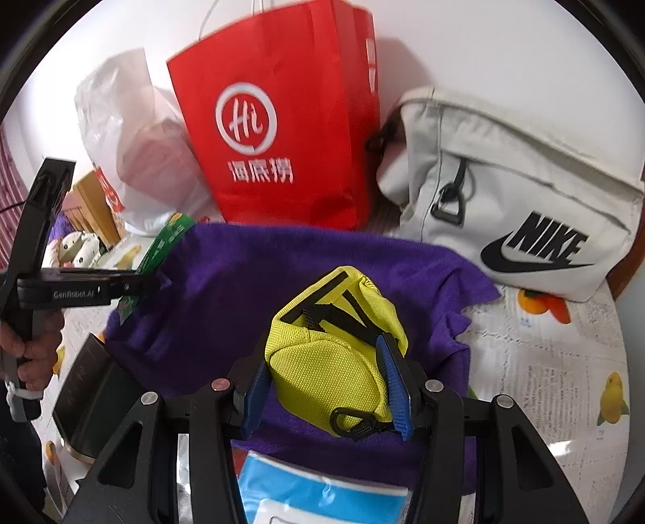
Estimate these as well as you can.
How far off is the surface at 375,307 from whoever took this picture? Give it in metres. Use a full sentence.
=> Looking through the camera, the surface at 375,307 is about 0.15 metres away.
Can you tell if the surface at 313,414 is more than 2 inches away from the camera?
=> yes
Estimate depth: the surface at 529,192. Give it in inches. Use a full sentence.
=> The distance from the camera to the surface at 529,192 is 6 inches.
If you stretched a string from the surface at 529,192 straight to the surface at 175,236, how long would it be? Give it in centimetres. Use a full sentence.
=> In the real scene, the surface at 529,192 and the surface at 175,236 are separated by 32 centimetres, point to point.
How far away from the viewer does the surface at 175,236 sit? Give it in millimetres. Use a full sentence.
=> The camera sees the surface at 175,236 at a depth of 198 millimetres.
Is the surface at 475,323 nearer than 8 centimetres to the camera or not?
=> no
